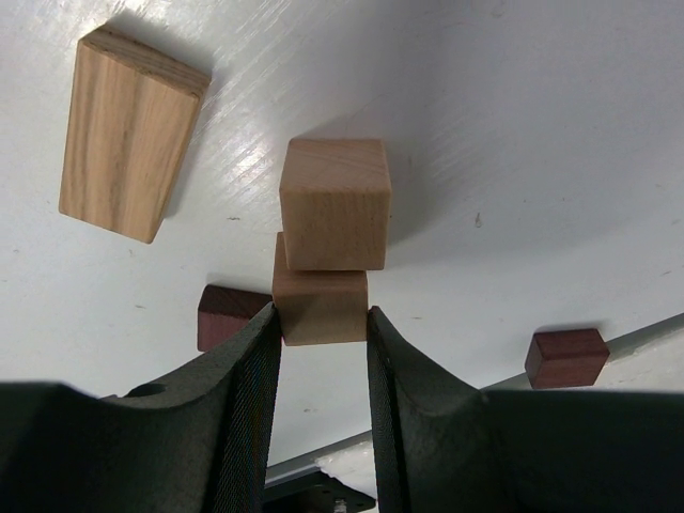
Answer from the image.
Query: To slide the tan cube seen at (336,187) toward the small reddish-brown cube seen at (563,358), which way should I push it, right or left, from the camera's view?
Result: right
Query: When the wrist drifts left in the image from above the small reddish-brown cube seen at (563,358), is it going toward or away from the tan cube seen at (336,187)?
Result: toward
